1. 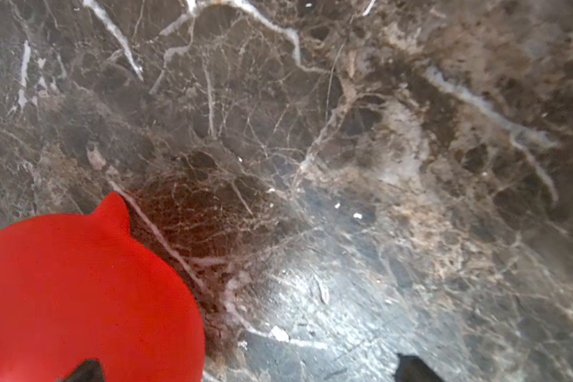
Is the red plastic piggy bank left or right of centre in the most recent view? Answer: left
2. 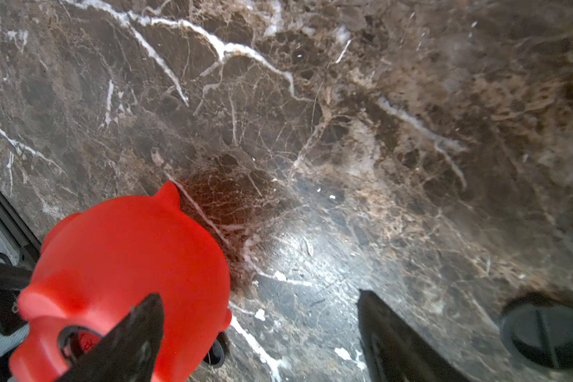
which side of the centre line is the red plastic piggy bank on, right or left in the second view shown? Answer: left
